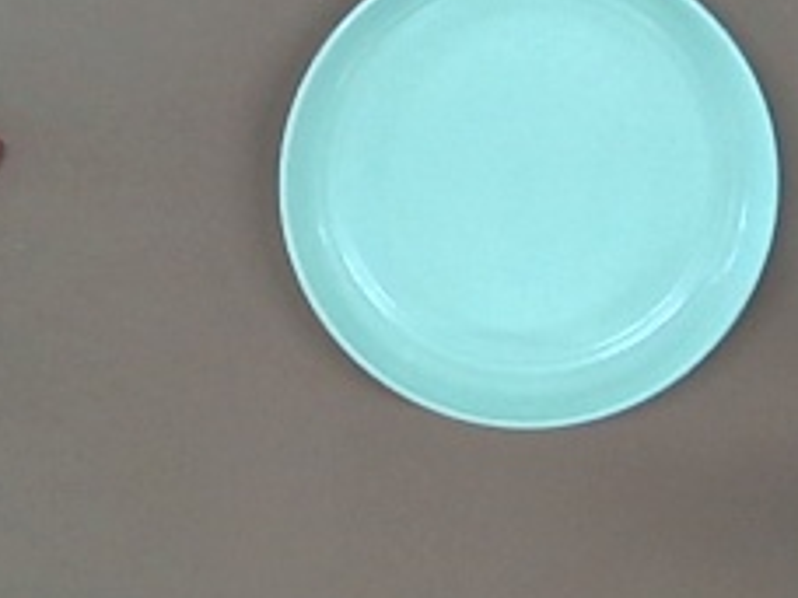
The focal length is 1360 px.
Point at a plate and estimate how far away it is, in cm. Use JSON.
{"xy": [530, 138], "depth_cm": 55.3}
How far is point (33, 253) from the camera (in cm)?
57.7
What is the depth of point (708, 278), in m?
0.556
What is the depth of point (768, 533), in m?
0.597
